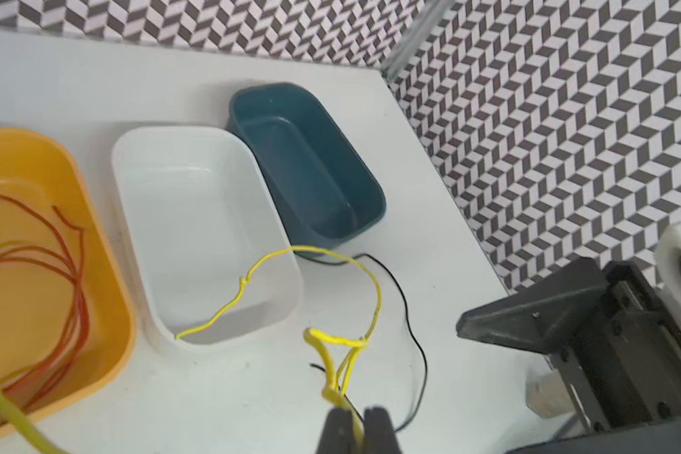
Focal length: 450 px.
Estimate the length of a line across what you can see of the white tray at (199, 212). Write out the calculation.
Actual size ≈ 16.9 cm
Edge pixels: (131, 249), (278, 217)
Size in pixels = √((278 - 131)² + (249 - 217)²) = 150 px
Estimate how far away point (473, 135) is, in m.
0.91
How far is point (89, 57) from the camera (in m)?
0.64
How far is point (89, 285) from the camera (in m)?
0.44
